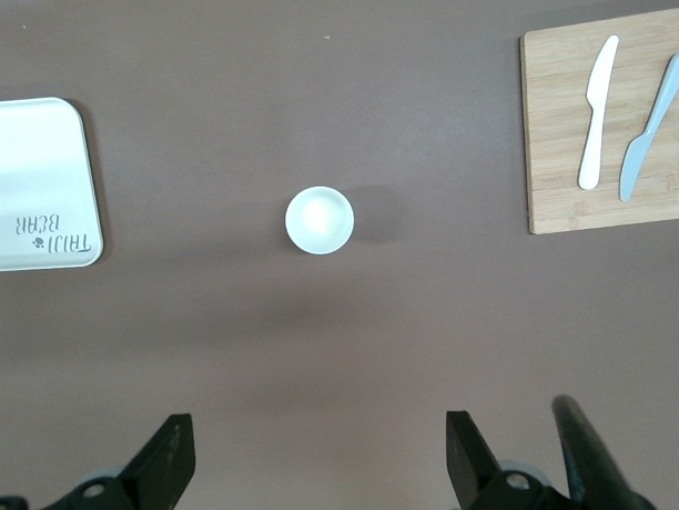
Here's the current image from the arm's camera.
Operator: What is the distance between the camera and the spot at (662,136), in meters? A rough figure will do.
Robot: 0.50 m.
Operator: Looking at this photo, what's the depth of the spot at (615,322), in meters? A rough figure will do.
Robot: 0.56 m.
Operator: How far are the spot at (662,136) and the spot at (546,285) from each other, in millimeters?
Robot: 221 mm.
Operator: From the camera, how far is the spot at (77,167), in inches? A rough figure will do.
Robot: 22 in.
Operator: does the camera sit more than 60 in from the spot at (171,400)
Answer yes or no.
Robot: No.
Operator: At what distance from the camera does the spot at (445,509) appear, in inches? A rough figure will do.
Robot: 25 in.
